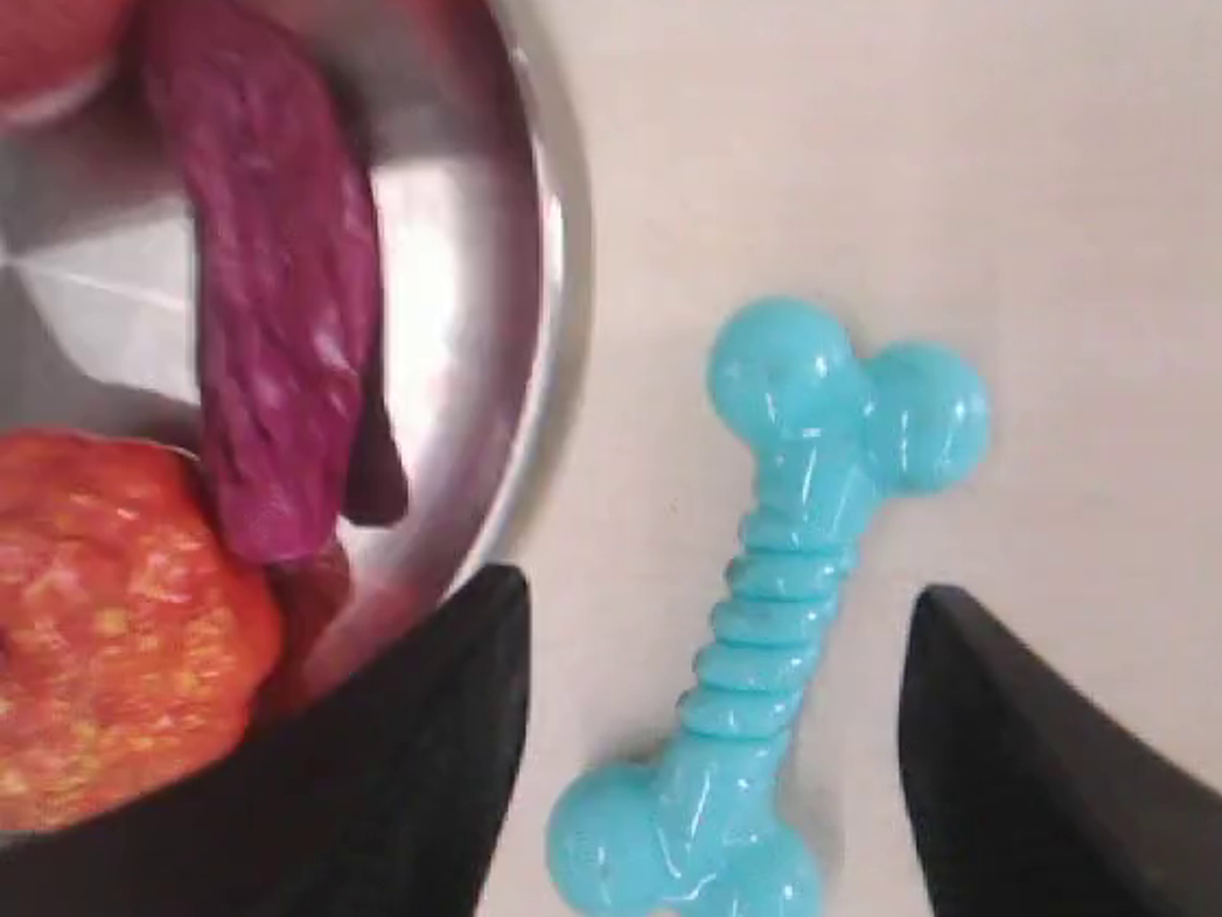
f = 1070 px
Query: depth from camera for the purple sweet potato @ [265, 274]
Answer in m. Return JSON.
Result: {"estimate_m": 0.218}
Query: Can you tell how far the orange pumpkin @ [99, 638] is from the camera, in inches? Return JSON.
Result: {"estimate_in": 8.0}
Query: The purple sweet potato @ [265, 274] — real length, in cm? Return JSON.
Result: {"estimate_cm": 11.8}
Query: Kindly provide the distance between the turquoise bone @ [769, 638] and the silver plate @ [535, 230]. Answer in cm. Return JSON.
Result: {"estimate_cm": 10.4}
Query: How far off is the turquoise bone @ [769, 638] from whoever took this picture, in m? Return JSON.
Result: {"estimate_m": 0.226}
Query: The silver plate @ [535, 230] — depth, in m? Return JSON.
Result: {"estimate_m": 0.244}
